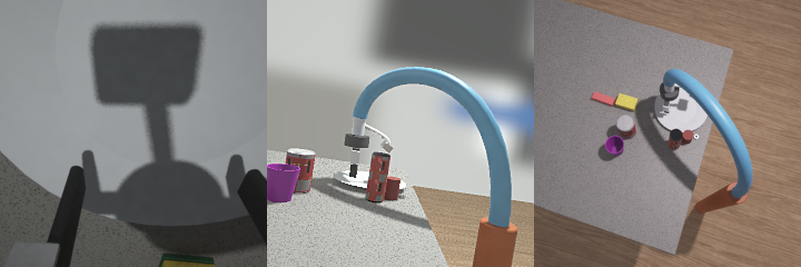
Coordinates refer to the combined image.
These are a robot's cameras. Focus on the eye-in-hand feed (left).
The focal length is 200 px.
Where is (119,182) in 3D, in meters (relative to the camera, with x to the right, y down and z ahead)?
(-0.011, 0.038, 0.159)

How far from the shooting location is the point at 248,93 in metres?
0.126

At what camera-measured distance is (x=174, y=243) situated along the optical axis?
0.729 feet

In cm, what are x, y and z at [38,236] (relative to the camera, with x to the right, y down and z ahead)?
(-10.6, 11.5, 22.1)

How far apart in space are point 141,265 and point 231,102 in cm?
22.4

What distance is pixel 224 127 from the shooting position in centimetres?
13.9

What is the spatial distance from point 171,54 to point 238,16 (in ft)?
0.119

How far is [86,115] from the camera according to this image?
135mm

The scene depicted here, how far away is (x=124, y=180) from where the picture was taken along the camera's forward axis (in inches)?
6.28

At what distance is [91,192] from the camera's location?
159 mm

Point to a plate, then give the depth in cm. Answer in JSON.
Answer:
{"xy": [138, 98], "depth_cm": 12.8}

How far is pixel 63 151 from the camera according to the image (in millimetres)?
143

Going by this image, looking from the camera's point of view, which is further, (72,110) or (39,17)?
(72,110)

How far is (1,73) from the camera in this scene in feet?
0.364

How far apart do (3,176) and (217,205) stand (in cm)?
18.2

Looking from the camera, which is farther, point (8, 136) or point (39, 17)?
point (8, 136)

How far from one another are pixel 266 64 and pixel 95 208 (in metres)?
0.153
